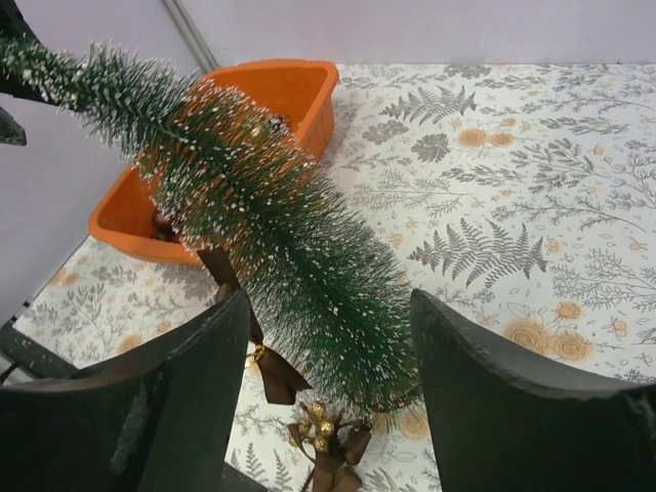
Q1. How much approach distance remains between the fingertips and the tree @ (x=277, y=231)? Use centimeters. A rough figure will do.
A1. I'd say 7 cm.

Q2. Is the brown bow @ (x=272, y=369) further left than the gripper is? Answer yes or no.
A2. Yes.

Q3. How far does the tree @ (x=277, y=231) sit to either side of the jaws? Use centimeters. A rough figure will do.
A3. Around 3 cm to the left.

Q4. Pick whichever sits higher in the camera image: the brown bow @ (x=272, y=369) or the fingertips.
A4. The fingertips are higher in the camera image.

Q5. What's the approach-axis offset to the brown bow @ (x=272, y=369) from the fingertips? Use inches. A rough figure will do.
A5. I'd say 1 in.

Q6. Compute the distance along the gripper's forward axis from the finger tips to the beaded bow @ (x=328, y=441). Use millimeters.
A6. Something like 13 mm.

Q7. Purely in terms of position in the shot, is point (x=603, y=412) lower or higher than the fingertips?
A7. Point (x=603, y=412) is lower in the shot.

